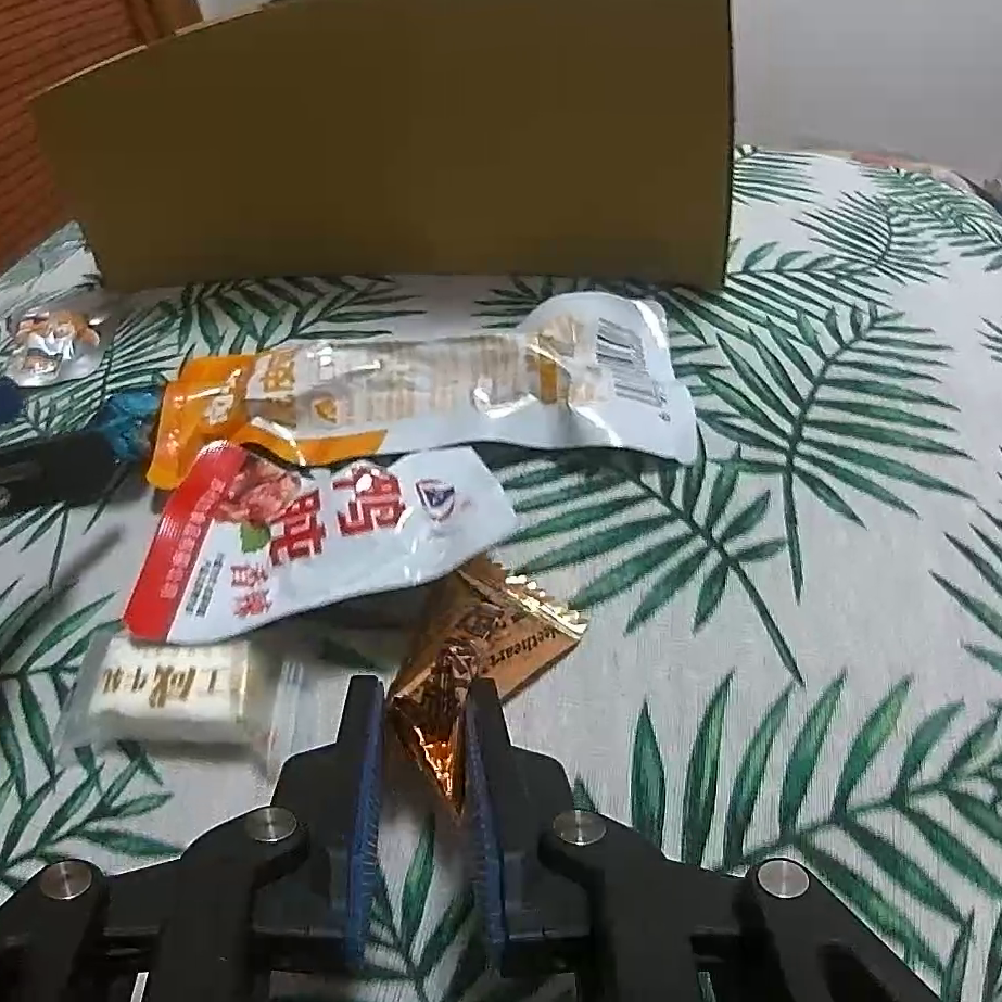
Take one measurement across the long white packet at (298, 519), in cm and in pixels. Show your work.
Actual span ≈ 8.6 cm
Edges: (144, 563), (485, 466)
Span in pixels = √((485 - 144)² + (563 - 466)²) = 355 px
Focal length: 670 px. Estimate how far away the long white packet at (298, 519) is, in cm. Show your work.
Depth = focal length · actual span / span in pixels = 670 · 8.6 / 355 = 16.2 cm
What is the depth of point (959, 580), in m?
0.13
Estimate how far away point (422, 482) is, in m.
0.16
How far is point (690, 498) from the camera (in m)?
0.16
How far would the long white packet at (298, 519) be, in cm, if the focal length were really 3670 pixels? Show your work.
Depth = focal length · actual span / span in pixels = 3670 · 8.6 / 355 = 88.9 cm
